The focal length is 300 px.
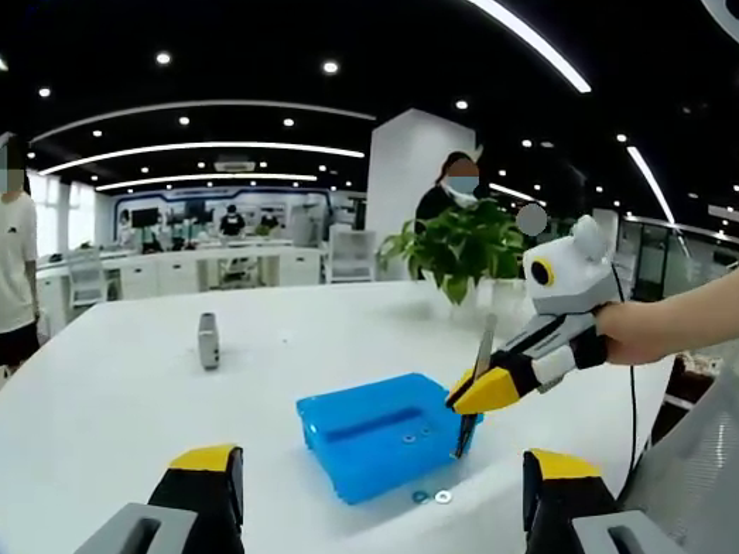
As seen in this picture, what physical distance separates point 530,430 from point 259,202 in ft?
16.959

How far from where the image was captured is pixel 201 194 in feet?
14.905

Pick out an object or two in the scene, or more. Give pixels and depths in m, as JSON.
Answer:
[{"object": "potted plant", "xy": [462, 242], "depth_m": 0.669}, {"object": "tweezers", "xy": [465, 434], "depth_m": 0.204}, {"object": "container", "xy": [370, 434], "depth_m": 0.306}]

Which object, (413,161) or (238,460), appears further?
(413,161)

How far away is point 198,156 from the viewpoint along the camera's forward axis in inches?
172.26

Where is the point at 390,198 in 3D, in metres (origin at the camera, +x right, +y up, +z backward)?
(0.240, 0.923, -3.419)

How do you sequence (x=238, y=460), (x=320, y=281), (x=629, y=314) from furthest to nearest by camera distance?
(x=320, y=281), (x=629, y=314), (x=238, y=460)

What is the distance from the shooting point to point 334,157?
15.927 feet

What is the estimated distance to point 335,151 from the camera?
15.564 ft

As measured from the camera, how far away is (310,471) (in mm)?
246

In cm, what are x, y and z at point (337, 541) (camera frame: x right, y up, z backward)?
(-3.0, -20.4, -16.3)

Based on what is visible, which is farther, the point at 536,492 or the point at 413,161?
the point at 413,161

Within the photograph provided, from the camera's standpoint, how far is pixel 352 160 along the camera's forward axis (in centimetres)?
492.2

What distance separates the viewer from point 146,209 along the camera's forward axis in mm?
3966

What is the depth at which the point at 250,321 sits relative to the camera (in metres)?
0.696

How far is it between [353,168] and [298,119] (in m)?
1.426

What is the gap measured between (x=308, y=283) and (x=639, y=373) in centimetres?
265.7

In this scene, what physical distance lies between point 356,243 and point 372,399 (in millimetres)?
2522
